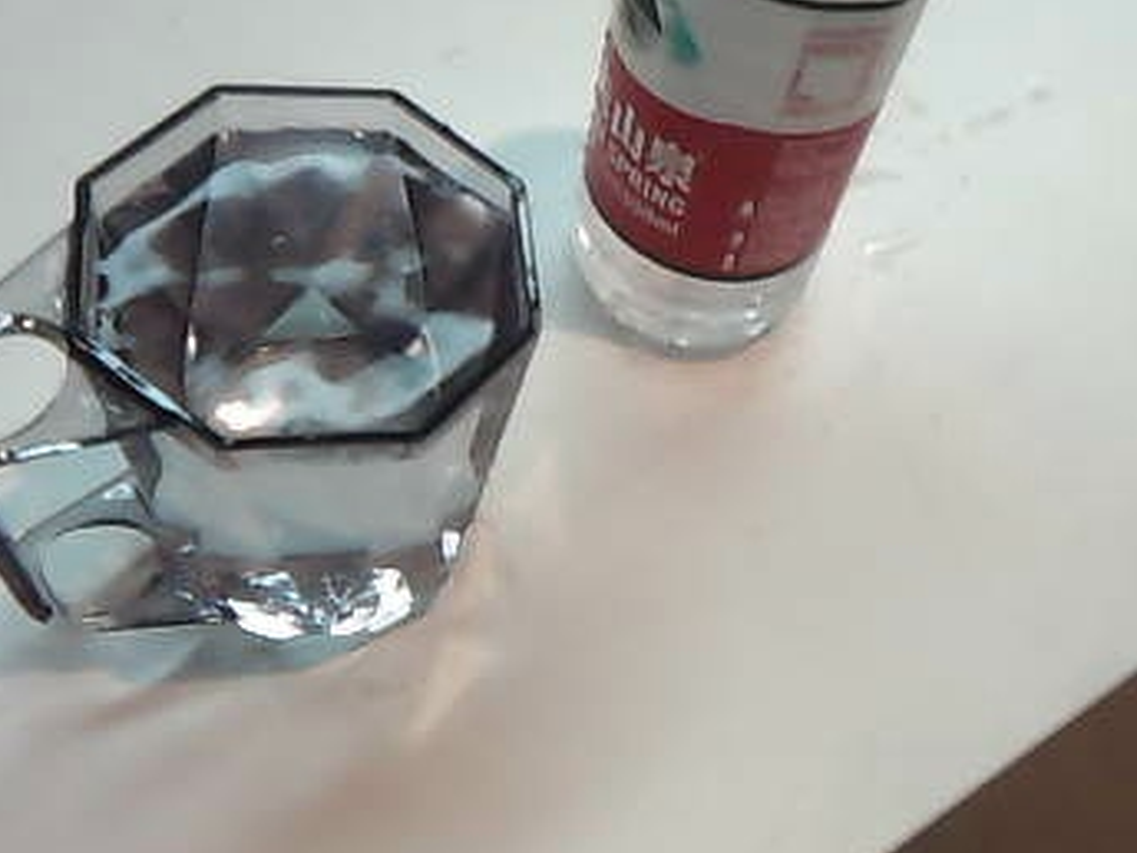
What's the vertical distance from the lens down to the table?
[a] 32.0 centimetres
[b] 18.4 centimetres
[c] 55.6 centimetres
a
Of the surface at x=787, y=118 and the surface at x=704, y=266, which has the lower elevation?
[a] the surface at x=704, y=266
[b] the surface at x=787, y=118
a
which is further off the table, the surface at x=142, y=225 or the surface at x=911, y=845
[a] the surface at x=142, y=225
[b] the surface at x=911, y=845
a
